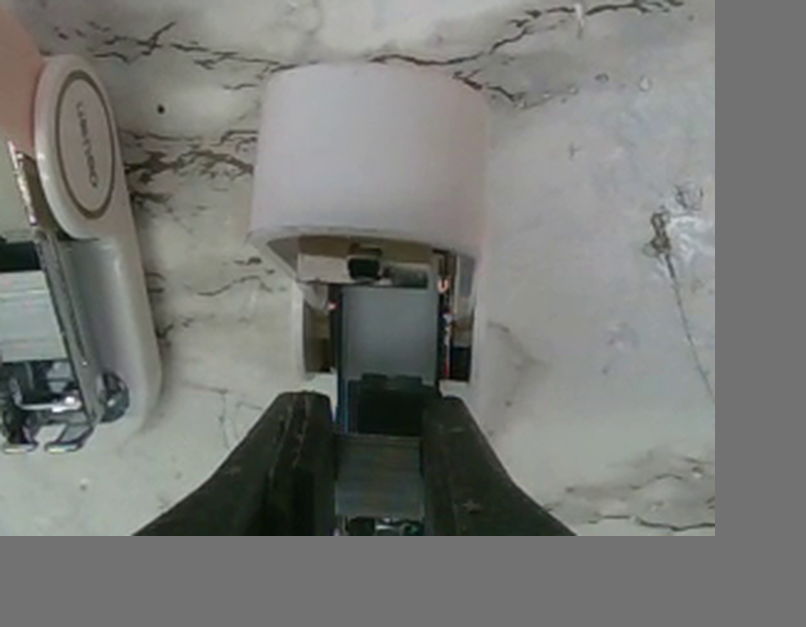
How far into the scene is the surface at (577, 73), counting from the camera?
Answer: It's about 157 millimeters away.
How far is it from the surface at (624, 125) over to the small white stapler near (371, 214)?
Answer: Somewhere around 78 millimeters.
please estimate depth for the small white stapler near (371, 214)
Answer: Roughly 93 millimeters.
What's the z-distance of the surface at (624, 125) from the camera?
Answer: Depth: 158 millimeters.
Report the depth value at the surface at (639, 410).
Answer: I'd estimate 175 millimeters.
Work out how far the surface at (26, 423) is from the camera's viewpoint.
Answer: The camera is 167 millimeters from the surface at (26, 423).
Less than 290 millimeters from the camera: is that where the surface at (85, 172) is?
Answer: Yes
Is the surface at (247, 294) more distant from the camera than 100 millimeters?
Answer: Yes
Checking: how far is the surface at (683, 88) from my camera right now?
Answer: Close to 155 millimeters.
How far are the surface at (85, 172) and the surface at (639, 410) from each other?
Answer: ~94 millimeters
